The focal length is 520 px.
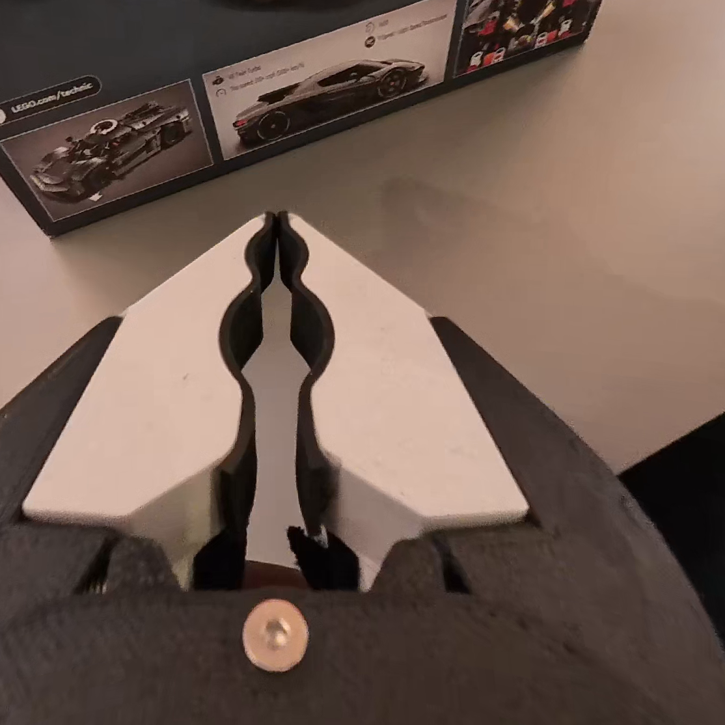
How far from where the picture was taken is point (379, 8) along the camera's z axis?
0.837 ft

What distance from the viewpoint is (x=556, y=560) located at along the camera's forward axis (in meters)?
0.068

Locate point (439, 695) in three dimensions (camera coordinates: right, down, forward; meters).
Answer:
(0.005, 0.028, 0.053)

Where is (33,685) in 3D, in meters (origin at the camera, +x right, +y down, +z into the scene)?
(-0.029, 0.028, 0.047)

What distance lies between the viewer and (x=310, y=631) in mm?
55

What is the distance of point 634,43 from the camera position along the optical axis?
36.1cm

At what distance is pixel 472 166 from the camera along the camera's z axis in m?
0.311

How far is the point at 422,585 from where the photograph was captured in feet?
0.206

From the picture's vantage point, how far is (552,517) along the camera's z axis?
72 millimetres

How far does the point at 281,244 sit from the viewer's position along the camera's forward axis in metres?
0.125

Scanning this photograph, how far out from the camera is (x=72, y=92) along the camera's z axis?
0.212 meters
